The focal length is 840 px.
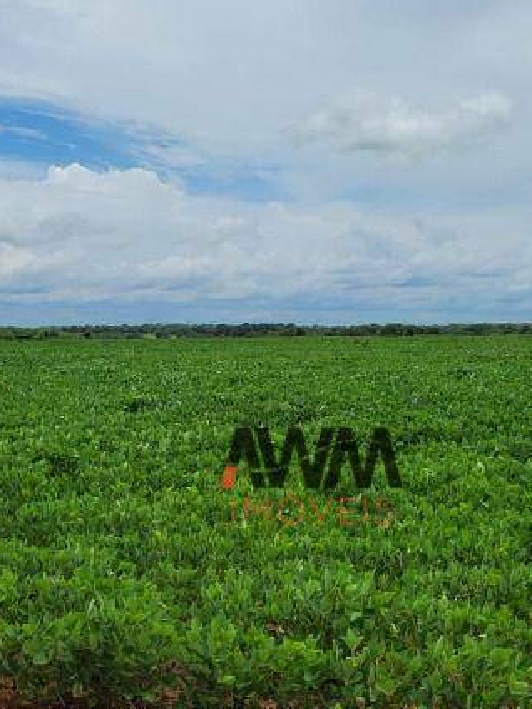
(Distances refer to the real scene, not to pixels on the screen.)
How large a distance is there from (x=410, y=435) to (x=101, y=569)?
9.75 metres

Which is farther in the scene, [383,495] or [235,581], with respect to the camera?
[383,495]

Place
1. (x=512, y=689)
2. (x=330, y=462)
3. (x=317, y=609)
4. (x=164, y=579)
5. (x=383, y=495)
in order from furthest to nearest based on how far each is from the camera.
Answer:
(x=330, y=462) > (x=383, y=495) > (x=164, y=579) > (x=317, y=609) > (x=512, y=689)

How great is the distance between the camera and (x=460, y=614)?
5686 mm

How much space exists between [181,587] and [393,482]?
516 cm

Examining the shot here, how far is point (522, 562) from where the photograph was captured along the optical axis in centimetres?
759

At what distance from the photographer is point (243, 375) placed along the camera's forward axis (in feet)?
103

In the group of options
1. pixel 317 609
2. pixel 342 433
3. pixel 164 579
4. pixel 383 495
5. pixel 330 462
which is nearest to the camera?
pixel 317 609

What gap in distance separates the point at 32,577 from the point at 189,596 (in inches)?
49.7

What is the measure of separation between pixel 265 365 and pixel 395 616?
3218 cm

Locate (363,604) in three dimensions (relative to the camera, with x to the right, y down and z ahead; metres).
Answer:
(0.72, 1.85, 6.01)

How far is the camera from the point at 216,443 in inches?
590

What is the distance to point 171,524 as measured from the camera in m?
8.87

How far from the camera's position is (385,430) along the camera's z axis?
1607 centimetres

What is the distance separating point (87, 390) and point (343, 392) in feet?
25.8

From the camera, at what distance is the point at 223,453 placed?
1384 centimetres

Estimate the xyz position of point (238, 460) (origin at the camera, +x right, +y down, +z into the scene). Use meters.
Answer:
(-0.44, 1.72, 13.28)

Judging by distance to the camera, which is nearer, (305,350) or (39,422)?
(39,422)

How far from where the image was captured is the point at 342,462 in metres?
13.2

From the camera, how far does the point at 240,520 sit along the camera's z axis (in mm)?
9151

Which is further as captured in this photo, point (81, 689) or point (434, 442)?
point (434, 442)

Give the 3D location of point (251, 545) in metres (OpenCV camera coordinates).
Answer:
(-0.14, 1.89, 8.09)

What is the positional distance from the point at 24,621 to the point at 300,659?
7.42ft
